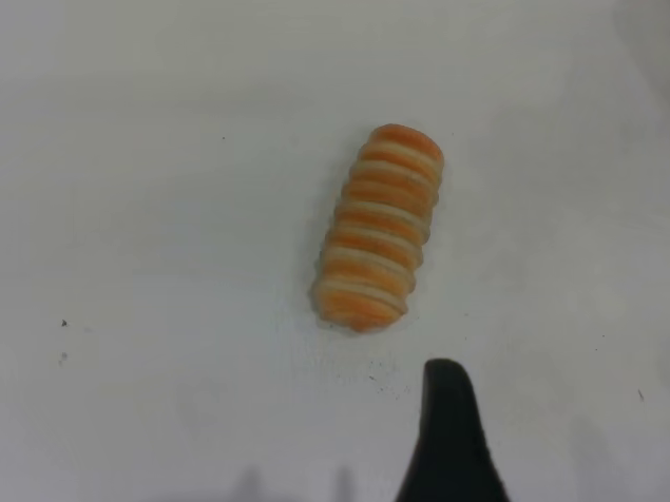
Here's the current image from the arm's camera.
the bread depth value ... 0.408 metres
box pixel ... no box in view
